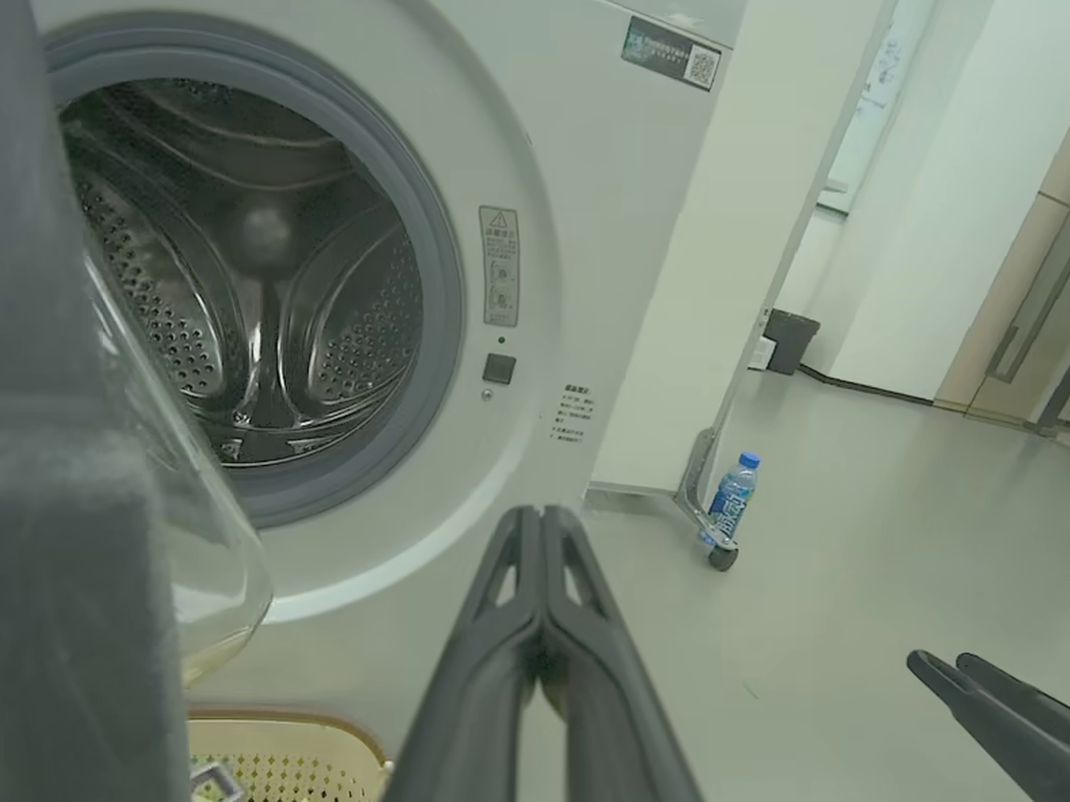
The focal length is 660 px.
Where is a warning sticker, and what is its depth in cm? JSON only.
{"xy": [499, 267], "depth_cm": 45.1}
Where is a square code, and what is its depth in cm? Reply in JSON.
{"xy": [702, 67], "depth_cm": 40.9}
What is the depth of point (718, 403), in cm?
135.7
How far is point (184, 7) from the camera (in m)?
0.339
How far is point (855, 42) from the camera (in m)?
1.090
